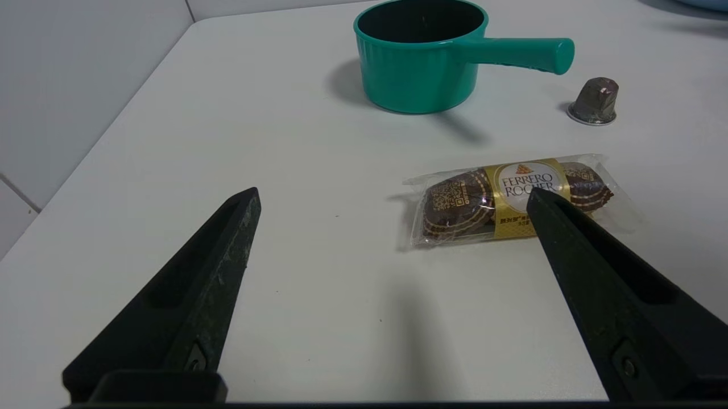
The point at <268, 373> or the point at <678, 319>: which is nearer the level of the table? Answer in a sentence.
The point at <268, 373> is lower.

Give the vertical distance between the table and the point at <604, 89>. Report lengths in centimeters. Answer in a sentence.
Its height is 2.7 cm.

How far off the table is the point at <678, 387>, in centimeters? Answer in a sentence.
It's 10.4 cm up.

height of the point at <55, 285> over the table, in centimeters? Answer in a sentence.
Its height is 0.0 cm.

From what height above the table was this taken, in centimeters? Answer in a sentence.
The camera is at 17.7 cm.

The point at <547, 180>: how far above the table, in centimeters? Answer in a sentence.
It's 3.4 cm up.

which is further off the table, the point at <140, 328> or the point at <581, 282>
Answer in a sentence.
It's the point at <140, 328>.

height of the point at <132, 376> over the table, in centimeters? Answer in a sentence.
Its height is 12.1 cm.

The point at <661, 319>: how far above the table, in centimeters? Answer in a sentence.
It's 10.6 cm up.

